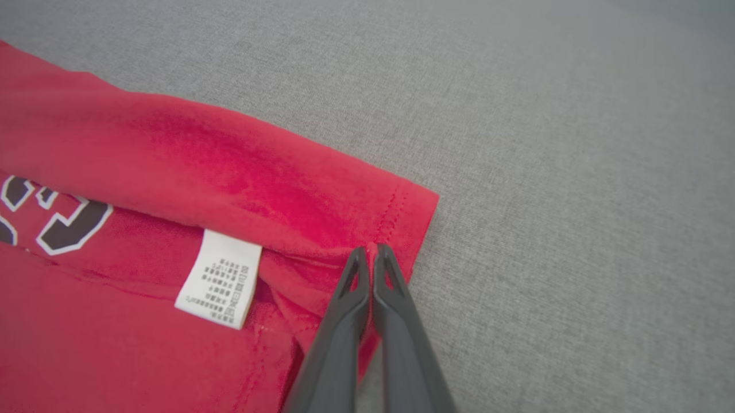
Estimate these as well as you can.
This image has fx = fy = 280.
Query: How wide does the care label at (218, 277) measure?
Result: ~2.6 cm
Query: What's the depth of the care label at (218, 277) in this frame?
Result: ~10.5 cm
